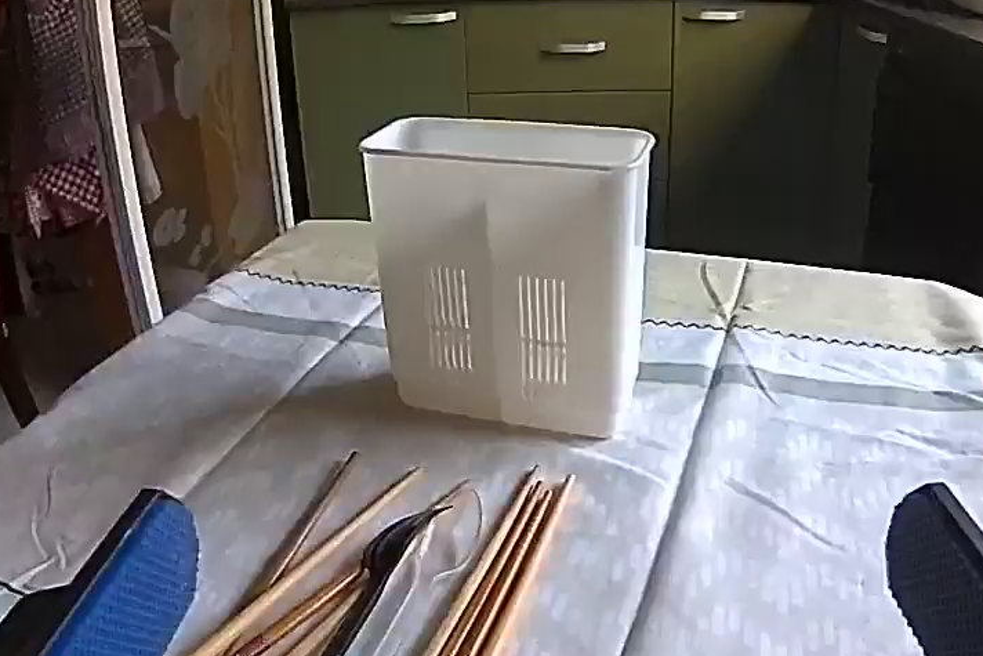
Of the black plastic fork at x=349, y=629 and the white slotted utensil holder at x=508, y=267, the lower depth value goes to the black plastic fork.
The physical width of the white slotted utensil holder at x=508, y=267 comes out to 14 centimeters.
